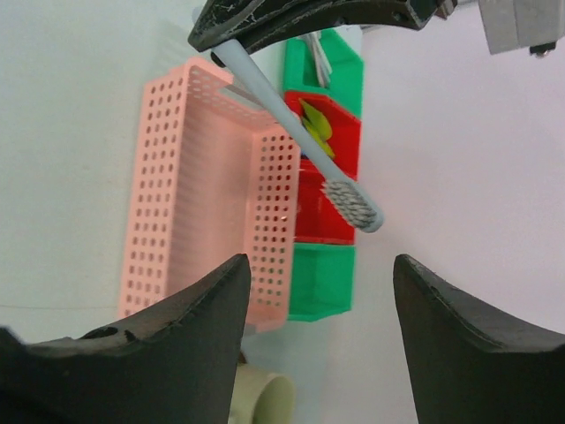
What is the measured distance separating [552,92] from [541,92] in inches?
0.69

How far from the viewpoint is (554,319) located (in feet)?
1.90

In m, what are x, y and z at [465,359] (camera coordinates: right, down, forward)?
(0.034, 0.028, 0.068)

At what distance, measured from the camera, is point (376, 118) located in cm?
85.6

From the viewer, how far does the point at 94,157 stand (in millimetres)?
401

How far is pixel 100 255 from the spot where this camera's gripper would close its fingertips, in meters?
0.33

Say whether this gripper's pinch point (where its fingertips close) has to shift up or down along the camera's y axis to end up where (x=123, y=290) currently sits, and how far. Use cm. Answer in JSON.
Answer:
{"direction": "down", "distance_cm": 6.4}

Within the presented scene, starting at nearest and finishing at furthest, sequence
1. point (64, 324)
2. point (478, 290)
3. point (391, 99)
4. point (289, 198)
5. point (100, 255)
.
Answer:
point (64, 324), point (100, 255), point (289, 198), point (478, 290), point (391, 99)

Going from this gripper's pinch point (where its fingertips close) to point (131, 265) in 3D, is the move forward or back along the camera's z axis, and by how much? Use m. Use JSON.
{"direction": "forward", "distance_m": 0.260}

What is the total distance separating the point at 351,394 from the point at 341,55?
0.66 metres

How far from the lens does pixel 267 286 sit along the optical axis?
1.792 feet

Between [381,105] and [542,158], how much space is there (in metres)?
0.36

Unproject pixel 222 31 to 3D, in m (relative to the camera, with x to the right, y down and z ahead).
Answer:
(-0.029, -0.090, 0.194)

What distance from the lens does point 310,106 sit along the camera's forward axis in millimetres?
599

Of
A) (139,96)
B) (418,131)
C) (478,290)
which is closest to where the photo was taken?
(139,96)

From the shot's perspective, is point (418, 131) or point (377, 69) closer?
point (418, 131)

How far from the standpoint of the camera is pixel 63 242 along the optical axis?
0.38 m

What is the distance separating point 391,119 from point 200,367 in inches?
32.62

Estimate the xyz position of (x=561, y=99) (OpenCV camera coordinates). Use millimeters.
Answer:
(511, -207, 642)

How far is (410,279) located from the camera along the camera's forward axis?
110mm

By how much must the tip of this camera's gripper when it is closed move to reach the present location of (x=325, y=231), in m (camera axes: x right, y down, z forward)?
(0.070, 0.021, 0.585)

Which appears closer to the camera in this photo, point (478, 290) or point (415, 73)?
point (478, 290)

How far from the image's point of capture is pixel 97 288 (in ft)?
1.32

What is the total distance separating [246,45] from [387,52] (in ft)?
2.58

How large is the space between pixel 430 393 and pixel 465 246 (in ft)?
2.20

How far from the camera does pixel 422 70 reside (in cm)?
81.6

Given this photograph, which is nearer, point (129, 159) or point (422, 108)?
point (129, 159)
